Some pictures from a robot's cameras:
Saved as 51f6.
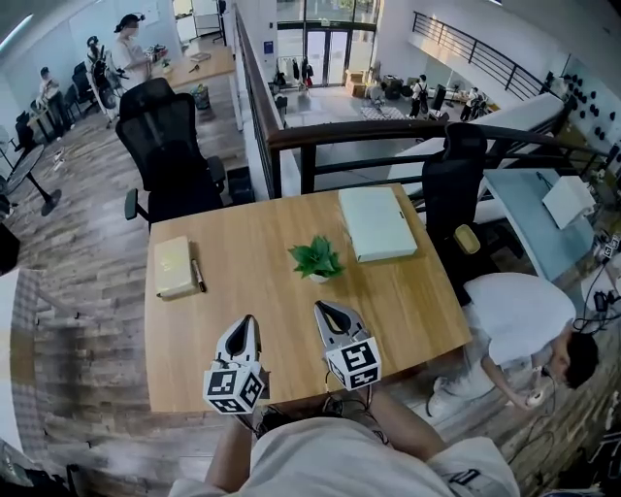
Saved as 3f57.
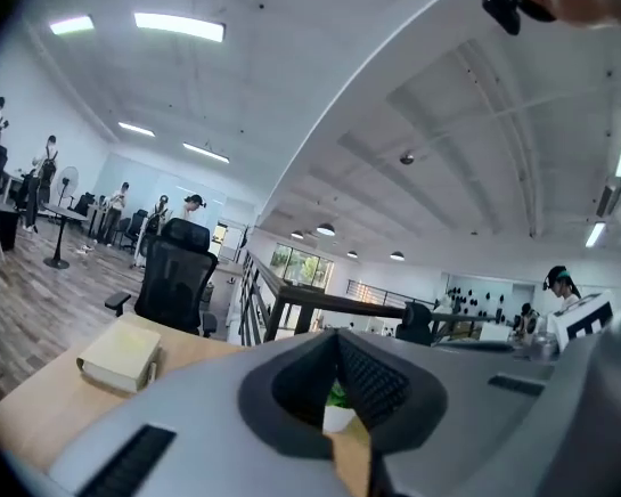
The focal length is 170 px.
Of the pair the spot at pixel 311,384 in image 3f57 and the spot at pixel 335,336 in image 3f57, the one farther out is the spot at pixel 335,336 in image 3f57.
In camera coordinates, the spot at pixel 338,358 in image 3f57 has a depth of 4 inches.
